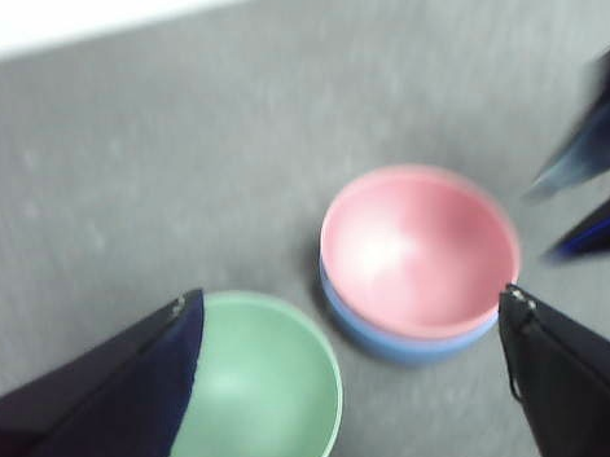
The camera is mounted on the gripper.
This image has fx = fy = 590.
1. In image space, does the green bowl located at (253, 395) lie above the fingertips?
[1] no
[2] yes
1
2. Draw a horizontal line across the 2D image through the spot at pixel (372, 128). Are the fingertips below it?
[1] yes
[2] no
1
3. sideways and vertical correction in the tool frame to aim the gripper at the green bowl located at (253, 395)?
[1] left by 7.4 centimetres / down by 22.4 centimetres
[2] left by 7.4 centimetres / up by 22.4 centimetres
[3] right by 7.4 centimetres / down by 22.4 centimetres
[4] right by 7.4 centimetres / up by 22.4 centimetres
1
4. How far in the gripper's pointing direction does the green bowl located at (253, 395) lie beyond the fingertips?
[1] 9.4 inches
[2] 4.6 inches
1
